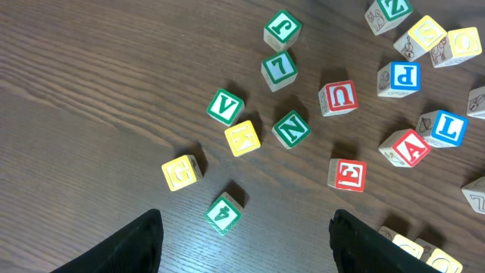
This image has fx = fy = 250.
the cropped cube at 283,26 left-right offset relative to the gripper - 4.3 centimetres to the right
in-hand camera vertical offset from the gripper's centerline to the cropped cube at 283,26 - 6.2 centimetres up
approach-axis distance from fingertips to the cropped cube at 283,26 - 22.0 centimetres
